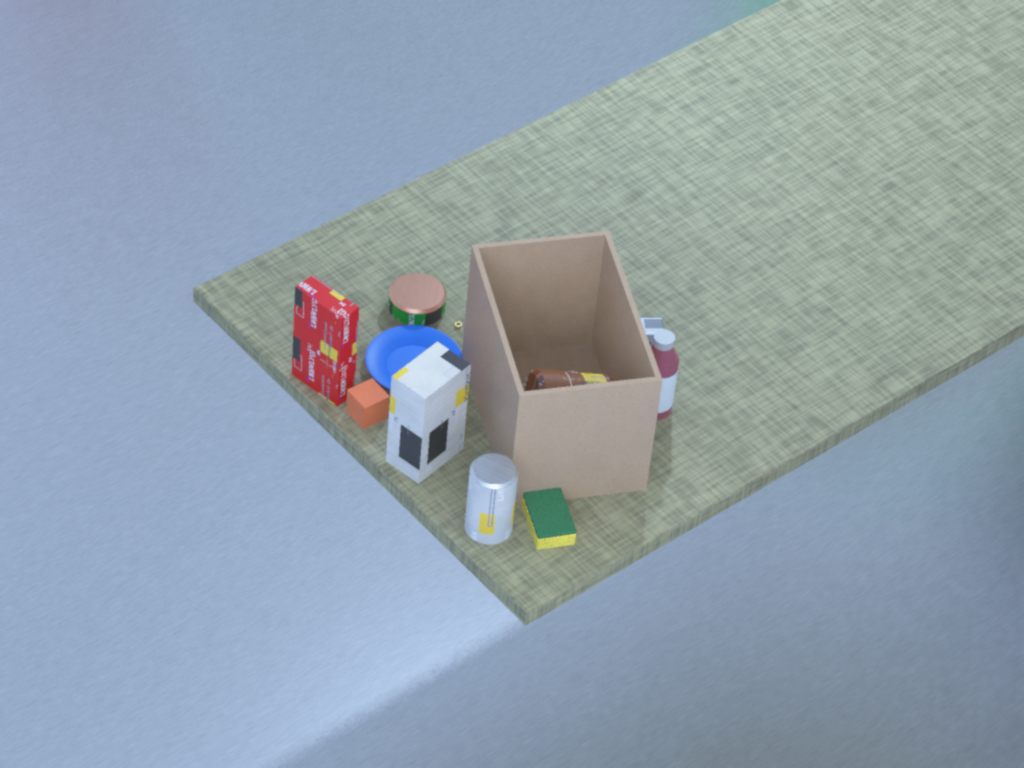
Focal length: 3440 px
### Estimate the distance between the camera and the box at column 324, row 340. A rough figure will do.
~4.8 m

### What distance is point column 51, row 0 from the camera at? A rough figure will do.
~6.9 m

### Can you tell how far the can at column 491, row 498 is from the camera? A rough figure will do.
~4.7 m

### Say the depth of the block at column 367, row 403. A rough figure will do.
~4.8 m

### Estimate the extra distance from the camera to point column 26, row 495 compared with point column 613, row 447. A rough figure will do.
~1.2 m

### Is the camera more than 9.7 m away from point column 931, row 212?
no

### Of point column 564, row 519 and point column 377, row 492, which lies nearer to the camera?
point column 564, row 519

